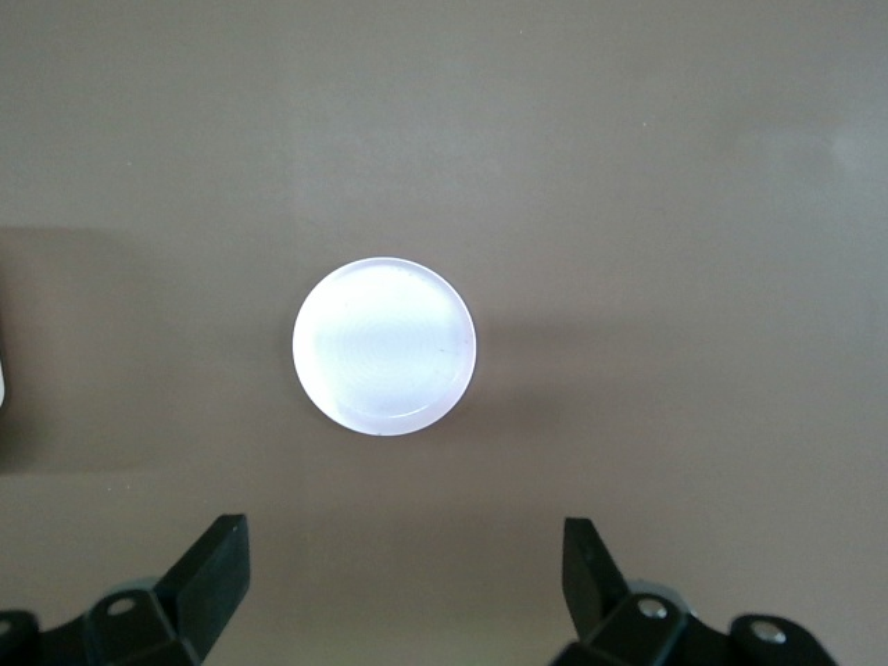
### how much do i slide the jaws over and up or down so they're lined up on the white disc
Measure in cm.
5.1 centimetres left, 1.7 centimetres up

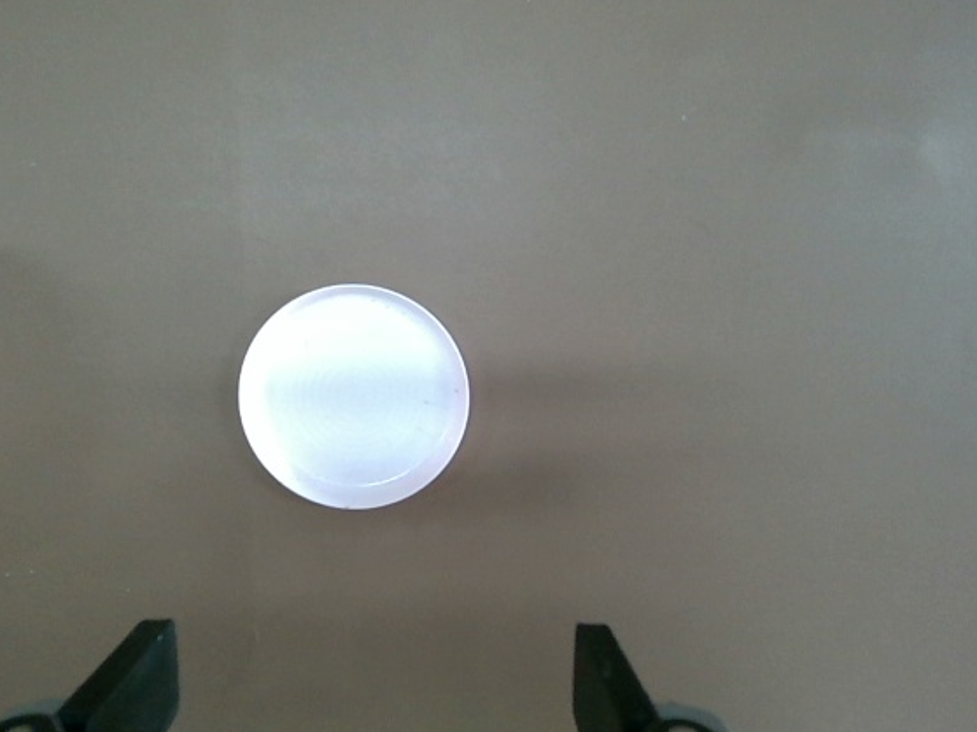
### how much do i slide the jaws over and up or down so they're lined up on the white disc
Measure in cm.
4.5 centimetres left, 1.7 centimetres up

